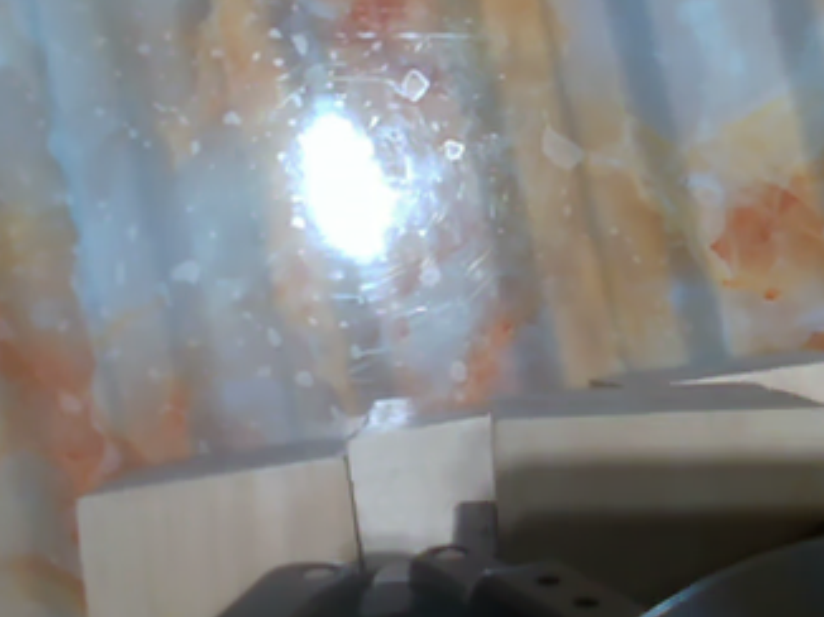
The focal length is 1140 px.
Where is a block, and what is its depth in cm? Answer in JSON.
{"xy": [190, 527], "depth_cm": 24.6}
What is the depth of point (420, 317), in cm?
30.8
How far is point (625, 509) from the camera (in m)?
0.17
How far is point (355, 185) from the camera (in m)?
0.31
